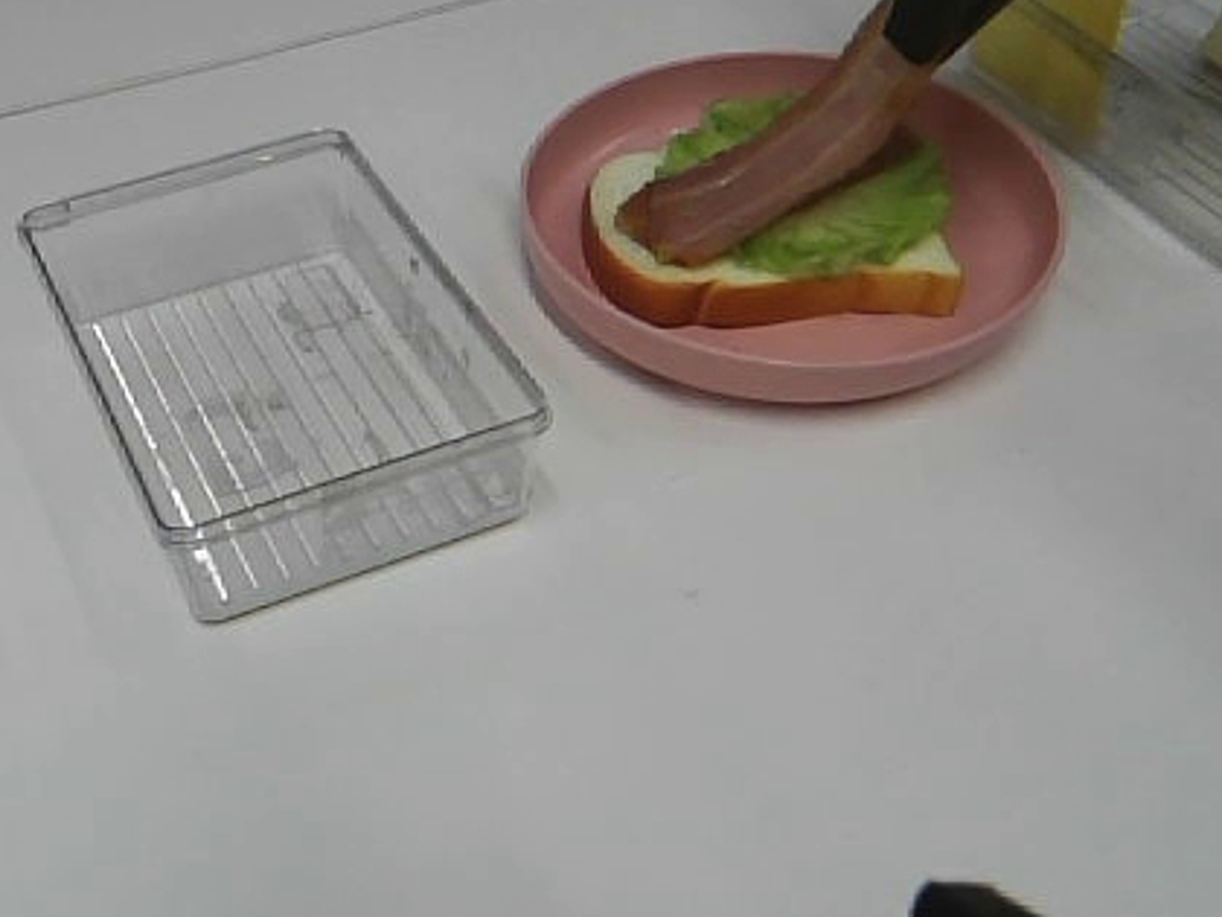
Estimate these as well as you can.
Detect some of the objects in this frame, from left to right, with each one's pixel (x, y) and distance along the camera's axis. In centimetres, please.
clear plastic basket: [298, 394], 54.2 cm
green lettuce leaf: [880, 216], 55.4 cm
bread slice: [926, 280], 54.2 cm
pink plate: [1005, 228], 56.7 cm

